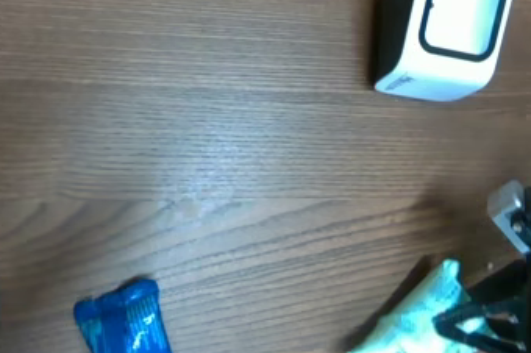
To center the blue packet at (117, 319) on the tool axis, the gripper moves 9.6 centimetres to the left and 21.7 centimetres down.
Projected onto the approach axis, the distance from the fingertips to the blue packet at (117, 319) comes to 18.3 centimetres.
